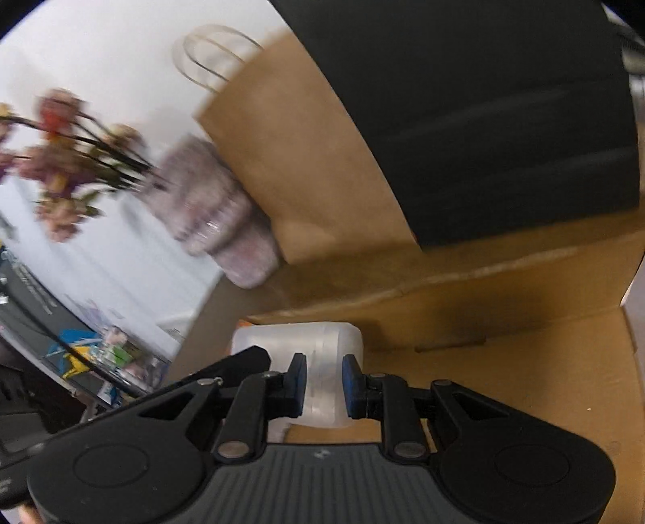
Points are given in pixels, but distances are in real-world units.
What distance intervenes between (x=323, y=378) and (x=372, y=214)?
0.221m

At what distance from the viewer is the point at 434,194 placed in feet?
0.828

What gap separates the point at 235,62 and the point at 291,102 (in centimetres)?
12.5

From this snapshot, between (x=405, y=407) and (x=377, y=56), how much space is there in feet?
0.755

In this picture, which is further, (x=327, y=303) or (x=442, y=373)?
(x=327, y=303)

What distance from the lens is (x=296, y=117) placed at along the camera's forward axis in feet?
0.897

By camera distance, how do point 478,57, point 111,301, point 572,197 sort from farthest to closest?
point 111,301 > point 572,197 > point 478,57

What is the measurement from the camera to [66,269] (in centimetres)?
110.7

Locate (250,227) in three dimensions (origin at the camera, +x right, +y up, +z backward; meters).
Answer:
(-0.109, 0.093, -0.428)

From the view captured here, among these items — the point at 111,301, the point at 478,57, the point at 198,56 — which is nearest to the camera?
the point at 478,57

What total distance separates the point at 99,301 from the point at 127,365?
1.391 feet

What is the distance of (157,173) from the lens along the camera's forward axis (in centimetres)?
32.3

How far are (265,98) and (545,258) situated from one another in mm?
297

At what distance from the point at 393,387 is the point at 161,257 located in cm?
78.8

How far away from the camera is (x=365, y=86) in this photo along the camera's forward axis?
196 millimetres

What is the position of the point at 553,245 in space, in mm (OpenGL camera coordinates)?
(208, 41, -211)

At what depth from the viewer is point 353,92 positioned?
7.99 inches

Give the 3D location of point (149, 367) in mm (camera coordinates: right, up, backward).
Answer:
(-1079, -471, -1587)

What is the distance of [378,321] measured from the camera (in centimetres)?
22.0

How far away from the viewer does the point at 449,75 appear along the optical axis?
6.48 inches

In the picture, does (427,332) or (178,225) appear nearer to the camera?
(427,332)

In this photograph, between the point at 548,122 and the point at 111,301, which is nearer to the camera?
the point at 548,122

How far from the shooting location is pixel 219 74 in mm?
301
